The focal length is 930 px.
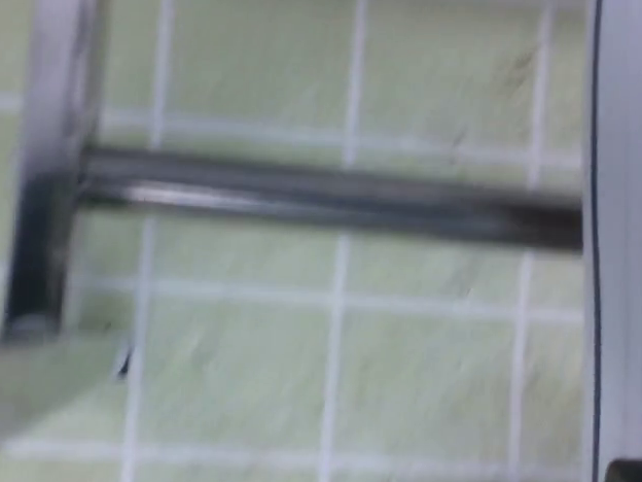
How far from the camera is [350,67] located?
243 millimetres

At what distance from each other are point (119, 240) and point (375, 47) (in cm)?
8.2

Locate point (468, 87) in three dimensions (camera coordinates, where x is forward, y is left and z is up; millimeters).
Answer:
(247, -39, 40)

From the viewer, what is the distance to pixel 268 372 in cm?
23.3

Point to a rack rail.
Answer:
(319,196)

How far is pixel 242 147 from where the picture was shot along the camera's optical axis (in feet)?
0.781

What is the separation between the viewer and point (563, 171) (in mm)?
249

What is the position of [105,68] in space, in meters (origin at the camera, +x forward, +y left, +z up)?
(0.235, 0.054, 0.043)

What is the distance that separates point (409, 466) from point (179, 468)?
59 millimetres

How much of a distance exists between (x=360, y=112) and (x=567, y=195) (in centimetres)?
5.9

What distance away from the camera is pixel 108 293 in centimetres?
23.0

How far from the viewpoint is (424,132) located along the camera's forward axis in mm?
245

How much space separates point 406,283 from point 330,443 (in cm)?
4.5

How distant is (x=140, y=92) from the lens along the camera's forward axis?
0.235 meters

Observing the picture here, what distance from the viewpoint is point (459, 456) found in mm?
238
